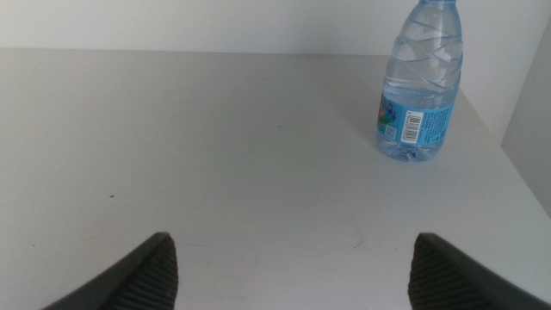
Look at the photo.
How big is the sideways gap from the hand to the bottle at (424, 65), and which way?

right 4.6 in

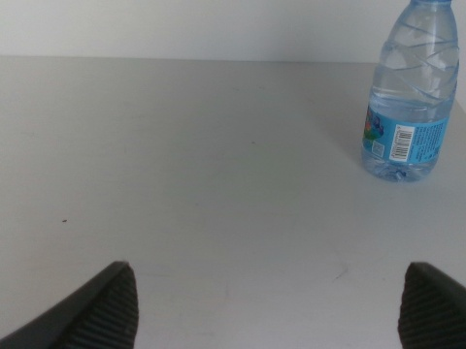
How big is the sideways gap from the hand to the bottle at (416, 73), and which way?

right 4.6 in

